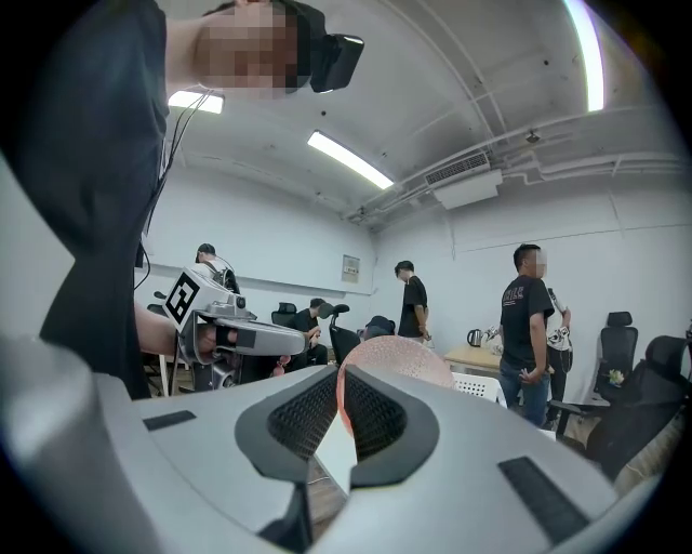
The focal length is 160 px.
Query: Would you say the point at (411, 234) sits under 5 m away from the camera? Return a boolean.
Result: True
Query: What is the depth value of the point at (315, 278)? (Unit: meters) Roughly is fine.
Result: 3.0 m
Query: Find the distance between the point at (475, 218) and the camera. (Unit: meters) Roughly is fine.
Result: 2.1 m
